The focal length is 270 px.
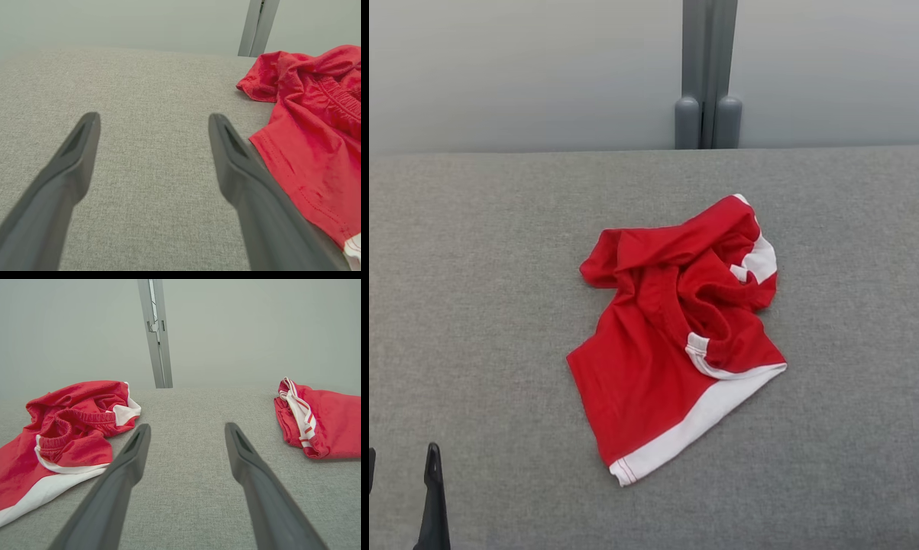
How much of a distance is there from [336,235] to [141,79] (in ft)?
0.918

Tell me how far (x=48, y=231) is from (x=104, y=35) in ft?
2.636

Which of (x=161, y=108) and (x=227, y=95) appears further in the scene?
(x=227, y=95)

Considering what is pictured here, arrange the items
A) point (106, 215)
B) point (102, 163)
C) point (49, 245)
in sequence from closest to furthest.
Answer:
point (49, 245) → point (106, 215) → point (102, 163)

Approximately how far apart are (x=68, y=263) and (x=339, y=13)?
0.866 m

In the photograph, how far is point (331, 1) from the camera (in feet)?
2.379

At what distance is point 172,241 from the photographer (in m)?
0.212

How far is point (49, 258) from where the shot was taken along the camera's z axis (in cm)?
6.4

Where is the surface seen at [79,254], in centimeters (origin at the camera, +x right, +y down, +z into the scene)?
(-7.3, 8.7, 19.5)

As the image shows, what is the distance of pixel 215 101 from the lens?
35.0cm

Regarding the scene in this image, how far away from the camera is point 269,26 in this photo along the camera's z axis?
30.12 inches

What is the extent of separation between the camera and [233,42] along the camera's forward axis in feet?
2.600

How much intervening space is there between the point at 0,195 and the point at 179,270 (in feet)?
0.523

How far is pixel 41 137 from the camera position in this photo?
0.889 ft

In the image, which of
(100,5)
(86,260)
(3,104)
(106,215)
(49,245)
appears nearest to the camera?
(49,245)

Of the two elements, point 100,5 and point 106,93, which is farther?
point 100,5

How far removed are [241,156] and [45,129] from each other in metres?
0.255

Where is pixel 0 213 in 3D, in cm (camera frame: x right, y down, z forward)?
(-14.6, 6.4, 20.6)

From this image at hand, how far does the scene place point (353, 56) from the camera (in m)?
0.334

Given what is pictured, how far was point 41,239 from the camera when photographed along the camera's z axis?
6.1cm

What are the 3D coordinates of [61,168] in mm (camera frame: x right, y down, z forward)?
(-34, 10, 76)

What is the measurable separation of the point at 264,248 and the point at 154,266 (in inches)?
5.90

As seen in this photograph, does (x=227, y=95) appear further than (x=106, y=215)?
Yes
